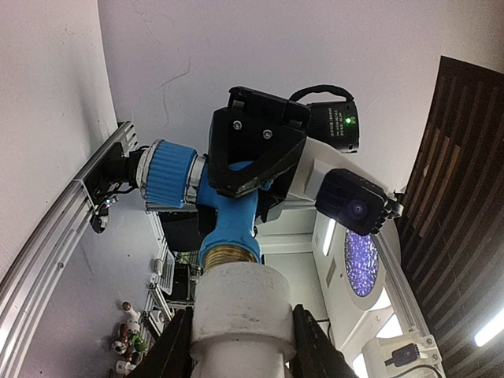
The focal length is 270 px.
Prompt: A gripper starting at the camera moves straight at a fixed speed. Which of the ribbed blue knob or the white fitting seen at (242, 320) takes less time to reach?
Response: the white fitting

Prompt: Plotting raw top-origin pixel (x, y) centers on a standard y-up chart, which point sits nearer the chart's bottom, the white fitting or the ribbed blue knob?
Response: the ribbed blue knob

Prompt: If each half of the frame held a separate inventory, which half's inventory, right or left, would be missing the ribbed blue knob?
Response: right

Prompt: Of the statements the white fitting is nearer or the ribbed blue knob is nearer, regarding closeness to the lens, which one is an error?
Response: the ribbed blue knob is nearer

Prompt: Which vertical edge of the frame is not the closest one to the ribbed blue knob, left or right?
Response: right

